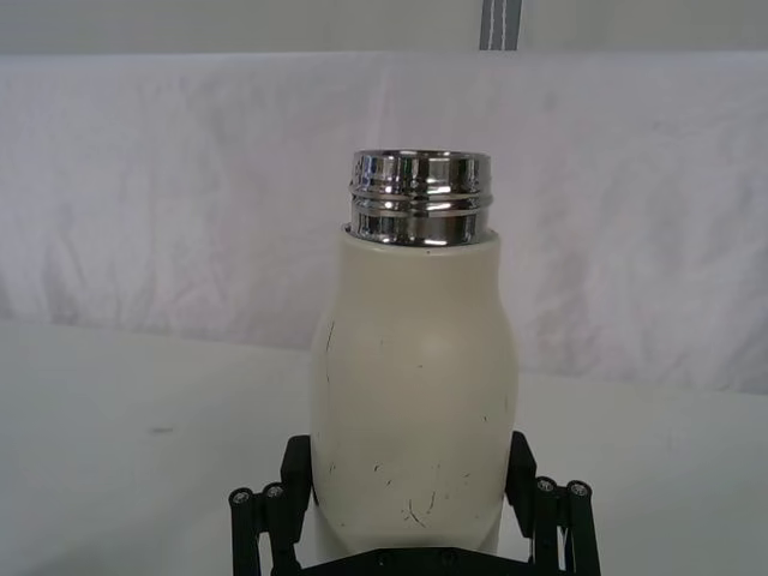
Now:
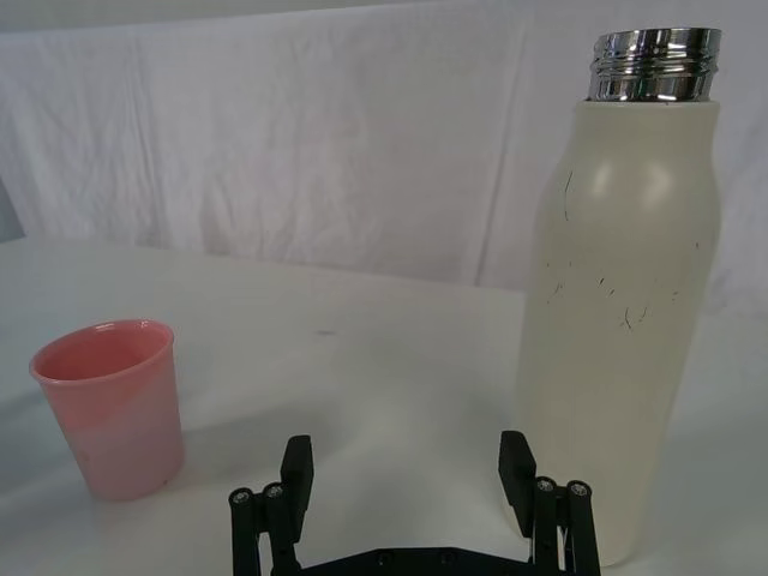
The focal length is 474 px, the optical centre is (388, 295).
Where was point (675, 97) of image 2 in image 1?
[443, 241]
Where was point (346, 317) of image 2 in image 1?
[193, 405]
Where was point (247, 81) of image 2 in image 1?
[91, 127]
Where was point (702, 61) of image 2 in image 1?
[470, 197]
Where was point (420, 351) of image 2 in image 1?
[271, 448]
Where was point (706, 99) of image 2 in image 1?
[482, 236]
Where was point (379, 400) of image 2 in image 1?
[207, 527]
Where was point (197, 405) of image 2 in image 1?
out of view
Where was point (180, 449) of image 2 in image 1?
out of view
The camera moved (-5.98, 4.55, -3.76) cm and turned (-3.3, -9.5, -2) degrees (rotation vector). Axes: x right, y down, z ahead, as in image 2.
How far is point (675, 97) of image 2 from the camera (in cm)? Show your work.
Same point in image 1: (443, 241)
Lens distortion: small
Corrected for the turn = (443, 241) rotated by (3.3, 9.5, 2) degrees = (528, 214)
Shift in x = 528 - 675 = -147 px
Pixels from centre = 528 - 388 = 140 px
Depth = (focal length × move right - pixels from centre × move ahead) / shift = (474 × (-5.98) - 140 × (-3.76)) / (-147) = (-2834.52 - (-526.4)) / (-147) = -2308.12 / (-147) = 15.7 cm
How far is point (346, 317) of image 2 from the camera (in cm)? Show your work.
Same point in image 1: (193, 405)
Lens distortion: small
Corrected for the turn = (193, 405) rotated by (3.3, 9.5, 2) degrees = (278, 367)
Shift in x = 278 - 346 = -68 px
Pixels from centre = 278 - 388 = -110 px
Depth = (focal length × move right - pixels from centre × move ahead) / shift = (474 × (-5.98) - (-110) × (-3.76)) / (-68) = (-2834.52 - 413.6) / (-68) = -3248.12 / (-68) = 47.8 cm
